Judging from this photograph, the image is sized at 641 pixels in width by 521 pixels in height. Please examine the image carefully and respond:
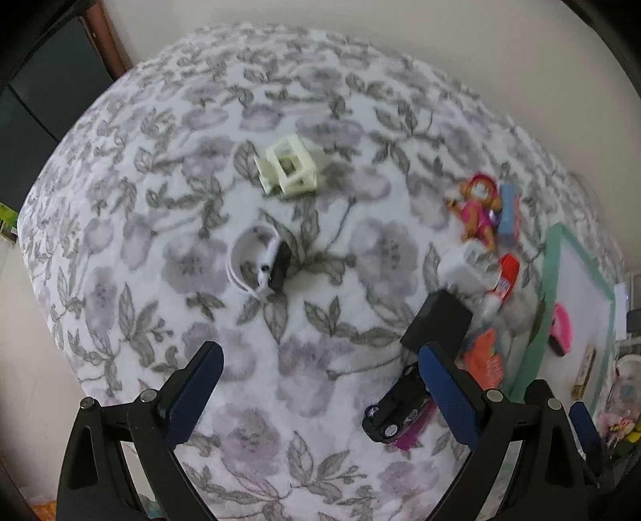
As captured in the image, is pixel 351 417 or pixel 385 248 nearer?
pixel 351 417

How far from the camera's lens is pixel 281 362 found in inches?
7.13

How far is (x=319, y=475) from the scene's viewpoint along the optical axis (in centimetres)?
15.8

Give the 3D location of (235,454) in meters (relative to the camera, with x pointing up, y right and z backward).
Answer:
(-0.152, -0.071, -0.159)

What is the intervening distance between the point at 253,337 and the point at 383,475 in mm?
170

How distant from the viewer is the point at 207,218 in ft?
0.675

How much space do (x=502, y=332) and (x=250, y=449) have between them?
257 mm

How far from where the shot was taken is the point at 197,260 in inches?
7.75

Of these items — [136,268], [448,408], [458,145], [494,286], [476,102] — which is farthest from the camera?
[476,102]

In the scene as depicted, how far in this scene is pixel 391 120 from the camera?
0.791ft

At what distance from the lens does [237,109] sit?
24.1 centimetres

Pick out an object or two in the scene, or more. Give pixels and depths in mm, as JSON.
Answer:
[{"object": "cream hair clip", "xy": [290, 164], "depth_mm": 217}, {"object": "black toy car", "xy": [397, 404], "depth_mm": 155}, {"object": "bed", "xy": [321, 100], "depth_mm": 246}]

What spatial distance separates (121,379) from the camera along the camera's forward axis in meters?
0.167

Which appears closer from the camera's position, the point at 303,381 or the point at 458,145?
the point at 303,381

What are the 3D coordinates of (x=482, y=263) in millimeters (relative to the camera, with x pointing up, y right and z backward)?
(10, 128, -163)

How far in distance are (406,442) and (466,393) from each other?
0.134 m

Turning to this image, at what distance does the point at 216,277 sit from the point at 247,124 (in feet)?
0.585

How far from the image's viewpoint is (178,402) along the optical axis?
0.065 meters
